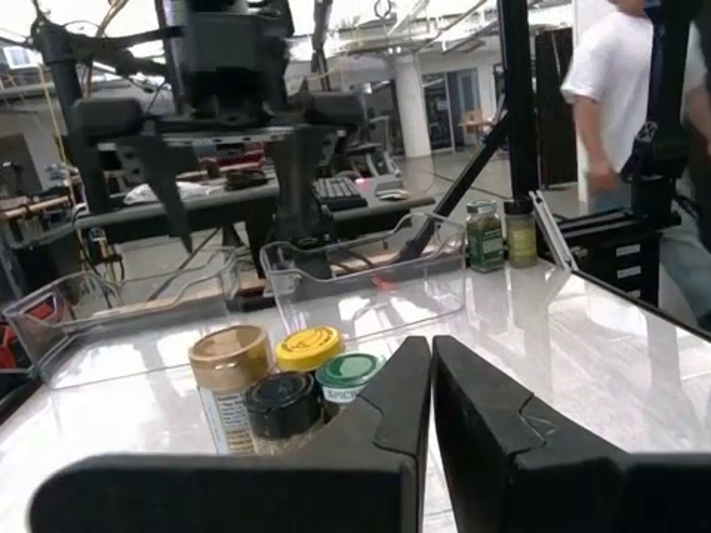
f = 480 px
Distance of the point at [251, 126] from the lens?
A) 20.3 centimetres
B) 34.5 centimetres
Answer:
B) 34.5 centimetres
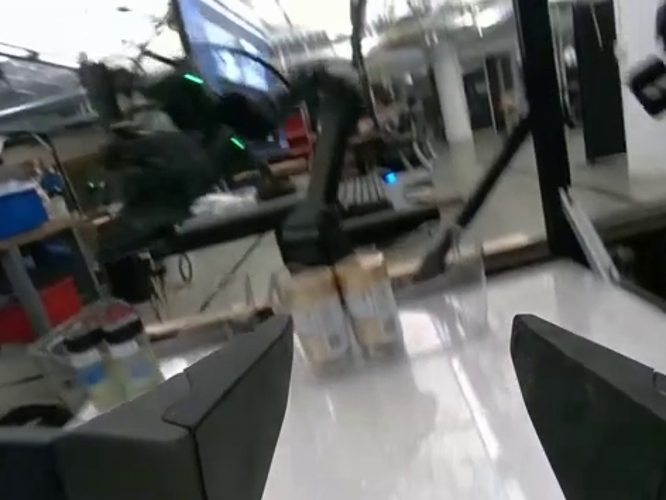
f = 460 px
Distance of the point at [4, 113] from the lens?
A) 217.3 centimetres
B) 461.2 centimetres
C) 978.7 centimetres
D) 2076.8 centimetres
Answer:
B) 461.2 centimetres
